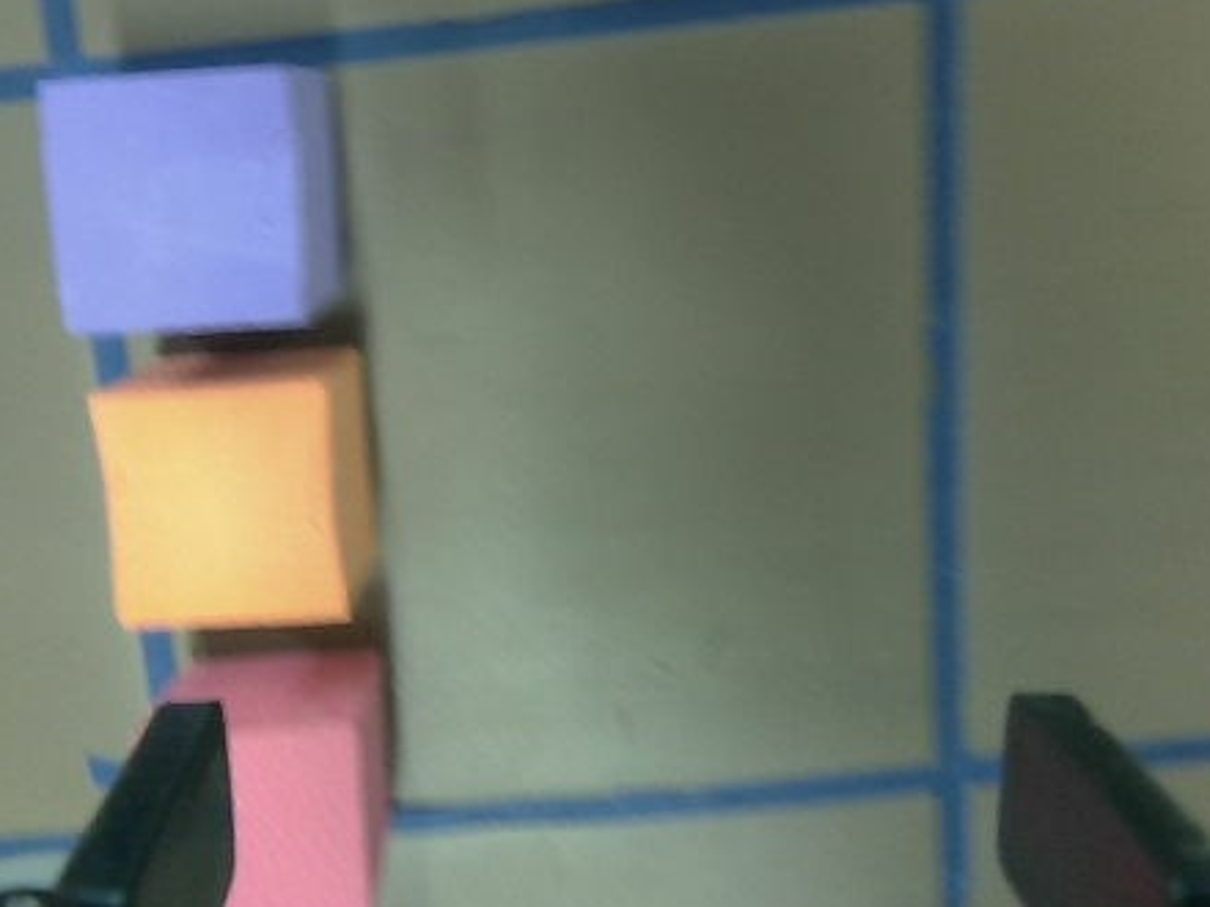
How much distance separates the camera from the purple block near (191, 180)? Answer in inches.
12.0
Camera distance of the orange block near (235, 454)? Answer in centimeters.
32.3
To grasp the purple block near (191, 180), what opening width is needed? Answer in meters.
0.073
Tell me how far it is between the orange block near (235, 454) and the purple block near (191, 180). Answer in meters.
0.068
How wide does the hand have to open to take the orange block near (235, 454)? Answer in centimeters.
7.1
